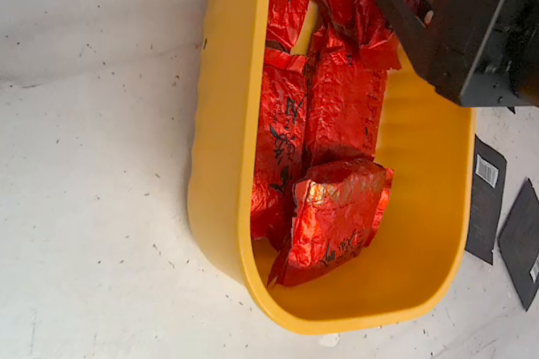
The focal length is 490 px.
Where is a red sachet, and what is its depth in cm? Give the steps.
Location: (346, 189)
Edge pixels: (318, 277), (351, 160)
Size in the image = sqrt((351 - 318)**2 + (277 - 160)**2) = 122 px
Physical size ~ 6.0 cm
Depth = focal length * physical size / size in the image = 490 * 6.0 / 122 = 24.1 cm
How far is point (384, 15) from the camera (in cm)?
25.5
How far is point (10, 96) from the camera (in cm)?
20.0
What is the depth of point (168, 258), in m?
0.24
